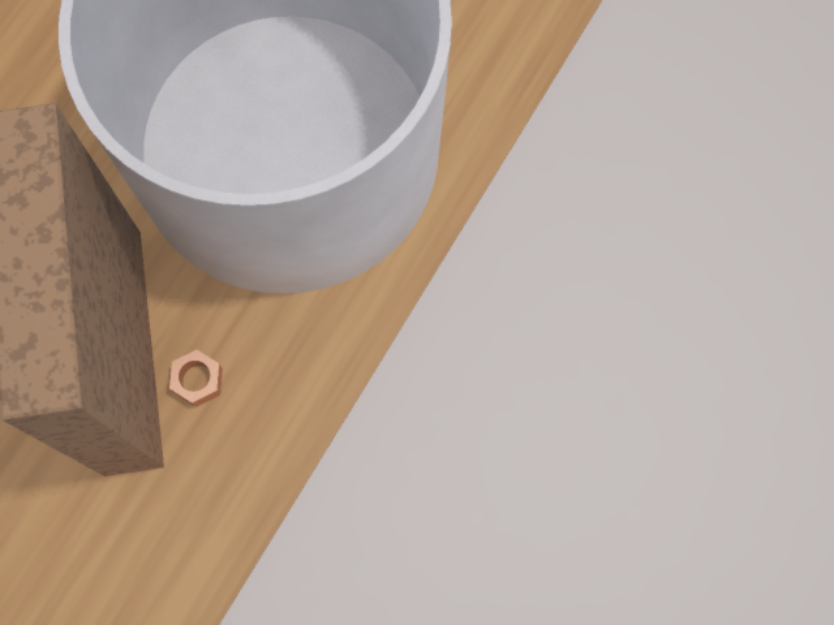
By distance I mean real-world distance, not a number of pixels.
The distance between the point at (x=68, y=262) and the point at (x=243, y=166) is 13.1 centimetres.
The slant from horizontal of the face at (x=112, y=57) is 89 deg.
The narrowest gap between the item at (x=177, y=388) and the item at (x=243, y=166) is 2.7 centimetres.
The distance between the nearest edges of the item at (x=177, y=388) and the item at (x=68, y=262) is 0.6 centimetres.
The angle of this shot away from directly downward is 15 deg.
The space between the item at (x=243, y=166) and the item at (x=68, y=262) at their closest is 0.4 centimetres.
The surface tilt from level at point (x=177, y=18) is 89 deg.
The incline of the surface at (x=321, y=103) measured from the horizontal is 0 deg.
